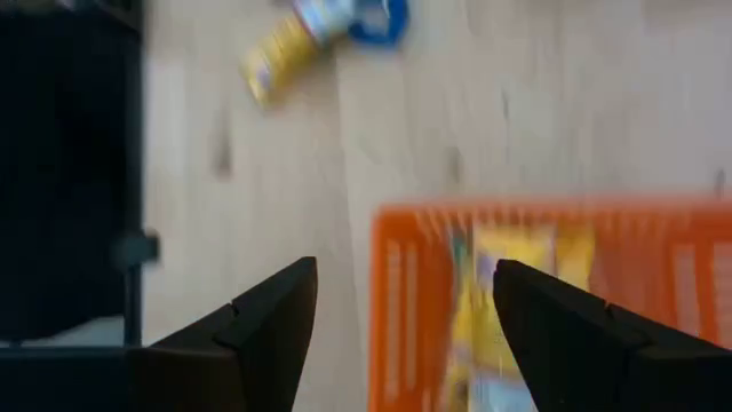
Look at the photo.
Measured against the claw, the orange basket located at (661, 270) lies right.
With the gripper as reference, the yellow coil sits to the left.
In the end effector frame, the vertical misalignment between the approach axis and the orange basket is 39mm down.
